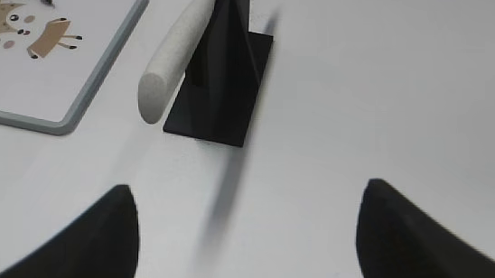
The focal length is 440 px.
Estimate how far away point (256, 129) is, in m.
0.427
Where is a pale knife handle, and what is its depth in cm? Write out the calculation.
Pixel: (164, 70)
Opposite edges: (161, 41), (191, 57)
Size in the image = sqrt((191 - 161)^2 + (57 - 41)^2) = 34 px
True size ≈ 2.1 cm
Depth = focal length * true size / size in the image = 440 * 2.1 / 34 = 27.2 cm
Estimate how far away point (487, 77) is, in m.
0.481
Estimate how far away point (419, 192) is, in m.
0.392
